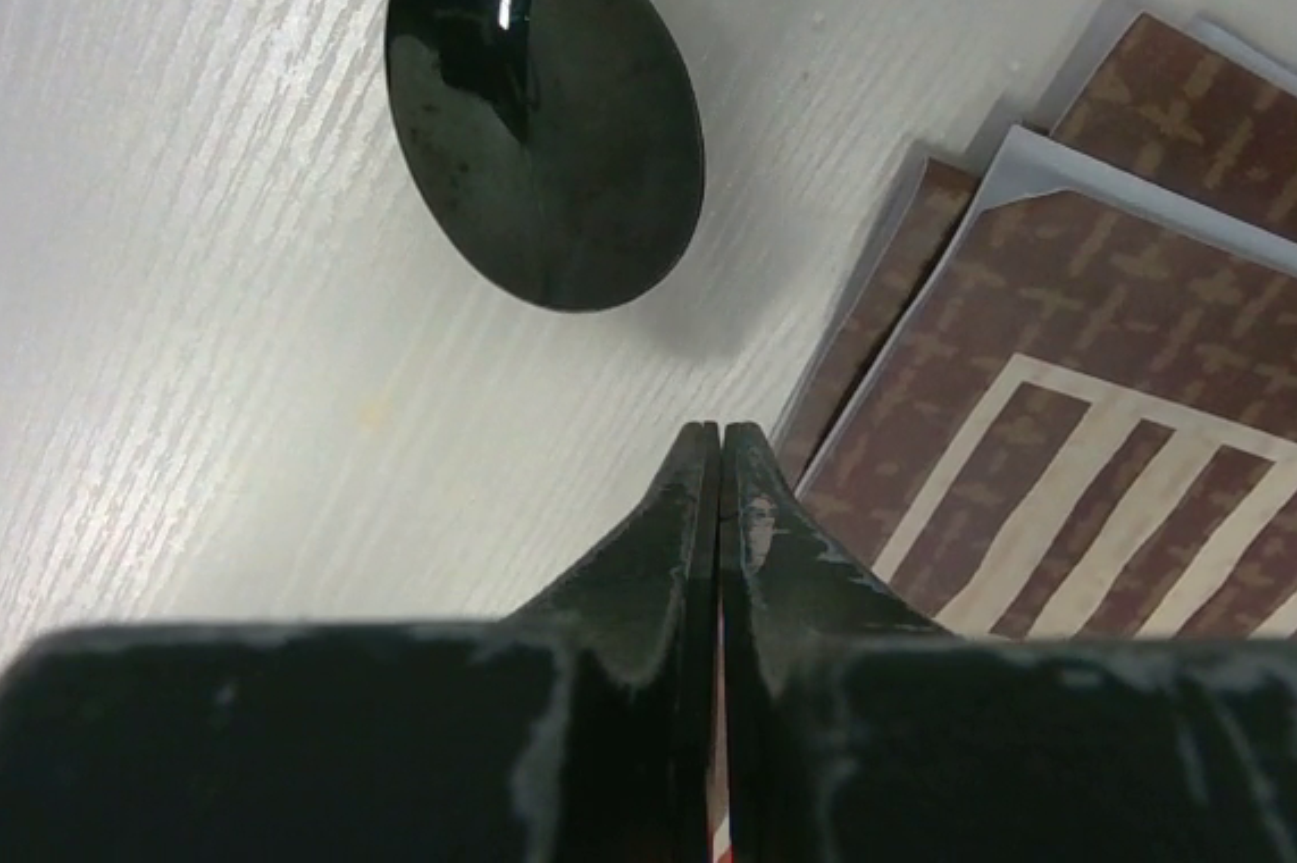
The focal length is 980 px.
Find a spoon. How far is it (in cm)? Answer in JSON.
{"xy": [537, 69], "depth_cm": 12.6}
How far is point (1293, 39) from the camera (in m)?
0.14
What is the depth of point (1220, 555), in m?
0.19
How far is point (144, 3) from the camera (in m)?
0.13
